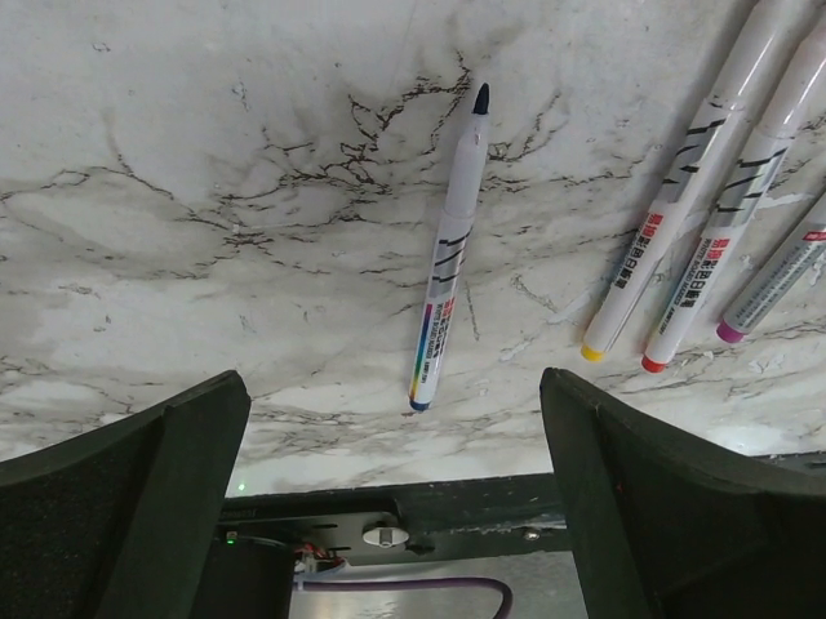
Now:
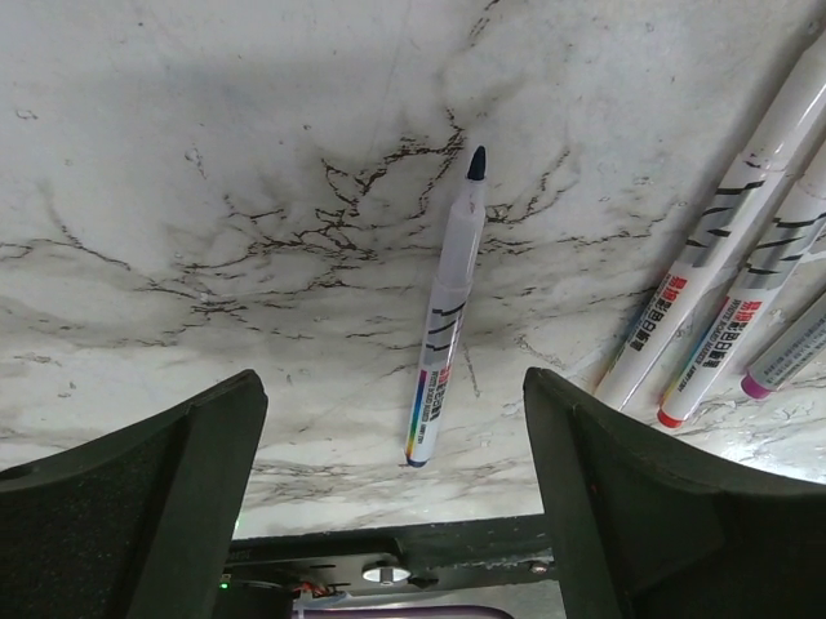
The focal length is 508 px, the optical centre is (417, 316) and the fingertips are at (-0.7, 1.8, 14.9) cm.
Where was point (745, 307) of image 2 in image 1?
[715, 245]
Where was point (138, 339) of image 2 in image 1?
[173, 271]
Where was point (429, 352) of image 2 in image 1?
[435, 284]
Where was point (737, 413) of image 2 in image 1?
[715, 364]
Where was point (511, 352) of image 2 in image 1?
[508, 293]
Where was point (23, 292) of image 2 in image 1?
[76, 219]
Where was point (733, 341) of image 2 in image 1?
[706, 279]
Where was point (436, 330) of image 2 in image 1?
[442, 261]
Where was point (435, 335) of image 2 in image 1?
[440, 267]
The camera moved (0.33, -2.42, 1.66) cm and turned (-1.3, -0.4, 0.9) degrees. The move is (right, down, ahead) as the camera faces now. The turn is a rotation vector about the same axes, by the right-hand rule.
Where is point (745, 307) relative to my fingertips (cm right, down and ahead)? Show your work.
Same point in image 1: (715, 245)
Lens distortion: small
Corrected for the turn = (715, 245) rotated by (1.3, 0.4, -0.9) degrees = (720, 228)
Disparity in y = 228 - 307 = -79 px
Pixels from centre = 228 - 316 = -88 px
Depth = (focal length * move down - pixels from centre * move ahead) / disparity = (508 * (-2.42) - (-88) * 1.66) / (-79) = (-1229.36 - (-146.08)) / (-79) = -1083.28 / (-79) = 13.7 cm
Right of the camera ≈ 9.0 cm
Down from the camera ≈ -0.2 cm
Offset = (right, down, depth) - fingertips = (9.0, -0.2, 13.7) - (-0.7, 1.8, 14.9) = (9.7, -2.0, -1.2) cm
Is that point where the fingertips would close? no
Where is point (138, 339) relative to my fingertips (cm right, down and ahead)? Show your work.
Same point in image 1: (173, 271)
Lens distortion: small
Corrected for the turn = (173, 271) rotated by (1.3, 0.4, -0.9) degrees = (176, 263)
Disparity in y = 263 - 339 = -76 px
Pixels from centre = 263 - 316 = -53 px
Depth = (focal length * move down - pixels from centre * move ahead) / disparity = (508 * (-2.42) - (-53) * 1.66) / (-76) = (-1229.36 - (-87.98)) / (-76) = -1141.38 / (-76) = 15.0 cm
Right of the camera = (x - centre x) * depth / focal length = (138 - 417) * 15.0 / 508 = -8.2 cm
Down from the camera = (y - centre y) * depth / focal length = (339 - 316) * 15.0 / 508 = 0.7 cm
Offset = (right, down, depth) - fingertips = (-8.2, 0.7, 15.0) - (-0.7, 1.8, 14.9) = (-7.5, -1.1, 0.1) cm
Is that point where the fingertips would close? no
